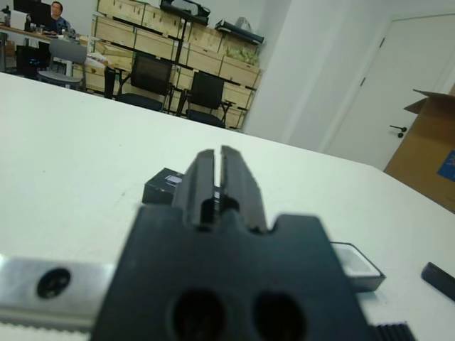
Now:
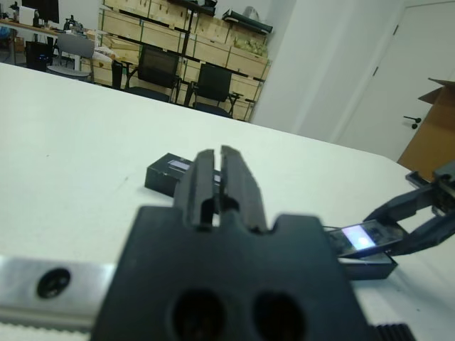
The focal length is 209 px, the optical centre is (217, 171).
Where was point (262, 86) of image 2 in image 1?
[254, 94]
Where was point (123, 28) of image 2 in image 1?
[116, 35]
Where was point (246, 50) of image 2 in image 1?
[238, 60]
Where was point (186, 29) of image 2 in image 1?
[179, 37]
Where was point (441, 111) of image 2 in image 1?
[425, 121]
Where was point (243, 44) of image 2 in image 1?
[235, 53]
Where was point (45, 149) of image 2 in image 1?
[41, 163]
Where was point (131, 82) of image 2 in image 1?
[124, 89]
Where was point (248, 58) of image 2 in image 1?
[240, 67]
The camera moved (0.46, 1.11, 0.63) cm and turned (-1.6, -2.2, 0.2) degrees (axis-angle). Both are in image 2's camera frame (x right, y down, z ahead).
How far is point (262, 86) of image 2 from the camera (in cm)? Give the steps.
Same point in image 1: (254, 94)
Lens distortion: small
Without the rotation = (254, 94) rotated by (1.6, 2.2, -0.2) degrees = (263, 87)
Disparity in x = 263 − 262 = 1 px, too small to triangulate
Depth ≈ 267.1 cm
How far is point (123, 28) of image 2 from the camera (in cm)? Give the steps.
Same point in image 1: (116, 35)
Lens distortion: small
Without the rotation = (116, 35) rotated by (1.6, 2.2, -0.2) degrees = (123, 29)
Disparity in y = 29 − 28 = 1 px, too small to triangulate
Depth ≈ 224.4 cm
